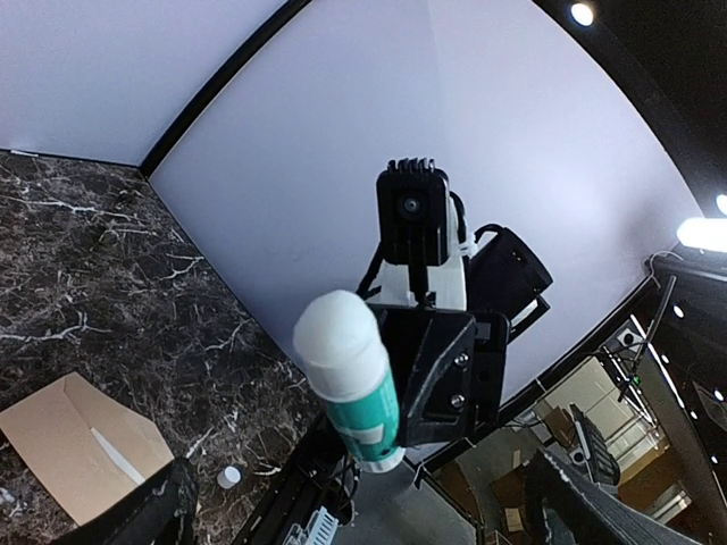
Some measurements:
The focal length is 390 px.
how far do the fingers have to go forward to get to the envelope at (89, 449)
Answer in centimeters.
about 15.0 centimeters
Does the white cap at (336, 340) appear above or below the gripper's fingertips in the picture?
above
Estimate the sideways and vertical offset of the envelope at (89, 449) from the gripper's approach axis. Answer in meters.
left: 0.282 meters, down: 0.210 meters
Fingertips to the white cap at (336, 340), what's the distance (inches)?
about 1.6 inches
